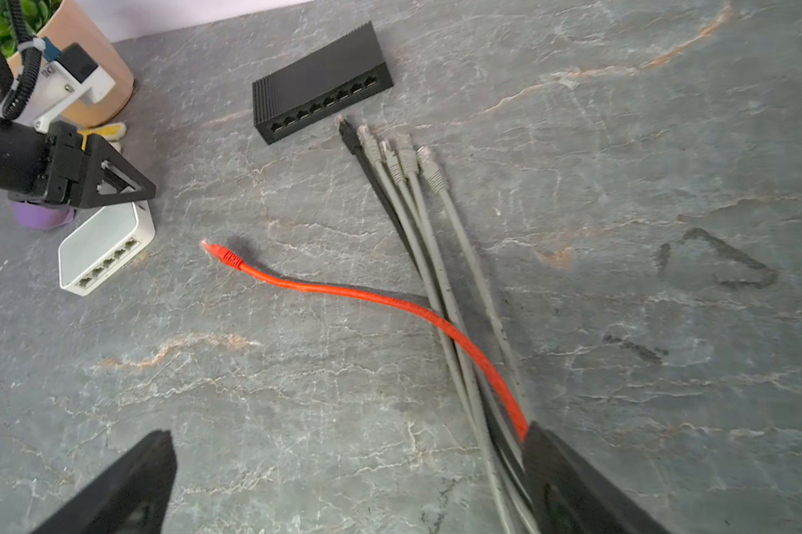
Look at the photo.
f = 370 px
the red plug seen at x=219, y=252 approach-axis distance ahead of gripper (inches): 8.3
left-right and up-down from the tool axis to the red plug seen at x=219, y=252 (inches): left by 4.2, down by 2.2
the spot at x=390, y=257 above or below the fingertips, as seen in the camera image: above
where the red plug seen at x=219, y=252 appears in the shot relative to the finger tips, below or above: above
